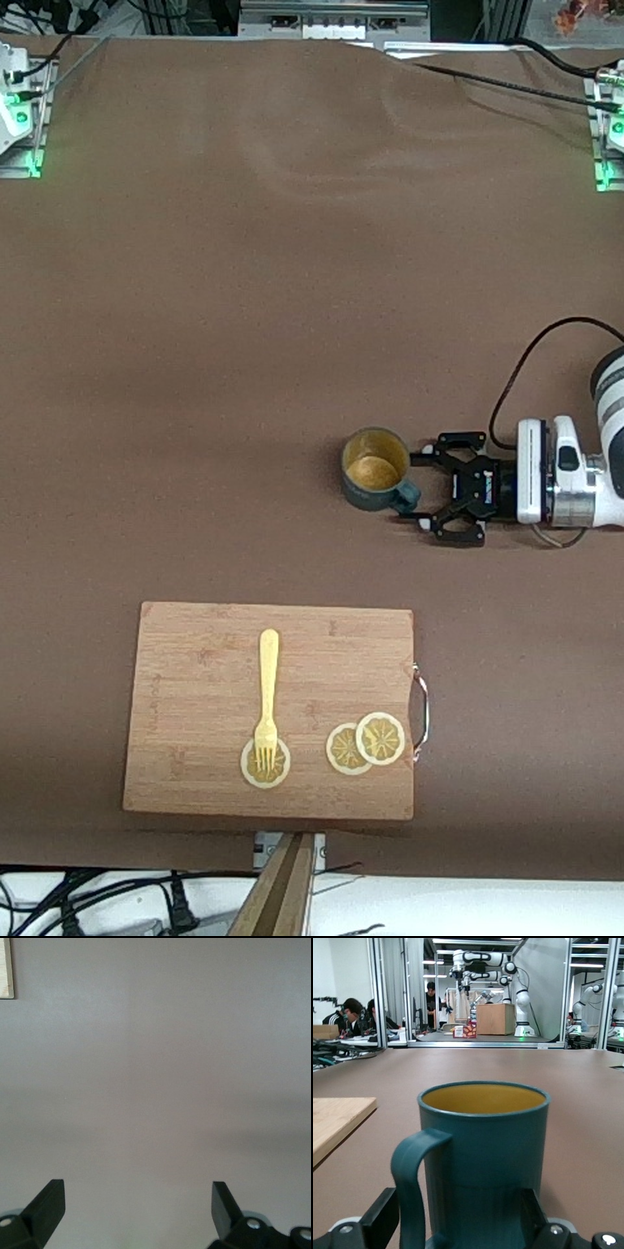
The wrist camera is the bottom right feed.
What is the Euclidean distance between the cup at (481,1164) and pixel (564,1028)?
=> 2.062 meters.
Pick the farther one: pixel (429,1076) or pixel (327,1163).
=> Pixel (429,1076).
does the cup at (481,1164) sit further than 0.29 meters away from the lens
True or false?
=> False.
Which is farther away in this picture, pixel (560,1130) or pixel (564,1028)?
=> Pixel (564,1028).
Find which of pixel (565,1016) and pixel (506,1202) lies farther from the camera.
=> Pixel (565,1016).
In this picture, how far from the camera is pixel (409,1161)?
=> 0.112 meters.
